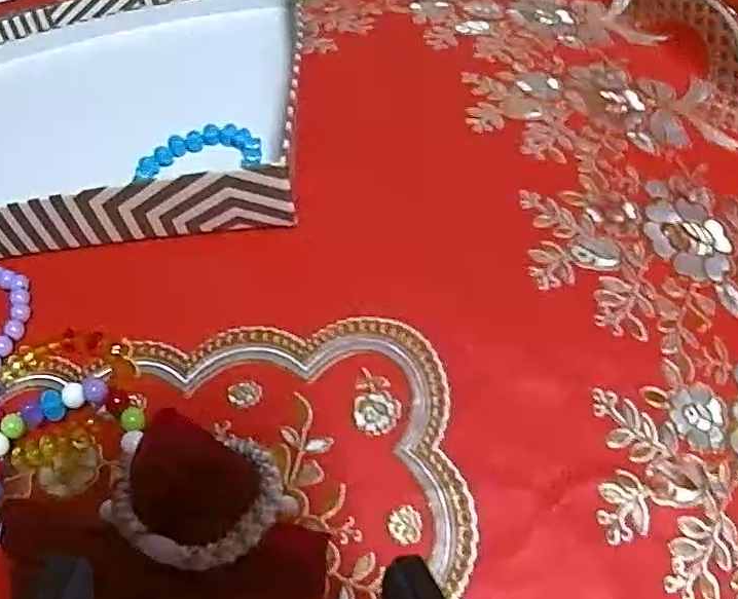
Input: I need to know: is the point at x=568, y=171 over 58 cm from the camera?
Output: no
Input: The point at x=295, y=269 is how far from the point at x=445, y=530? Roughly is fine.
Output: about 12 cm
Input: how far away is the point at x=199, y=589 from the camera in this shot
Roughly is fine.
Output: about 18 cm
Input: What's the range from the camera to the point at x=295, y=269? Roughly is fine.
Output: about 26 cm
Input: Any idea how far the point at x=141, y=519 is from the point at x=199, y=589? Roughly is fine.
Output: about 4 cm
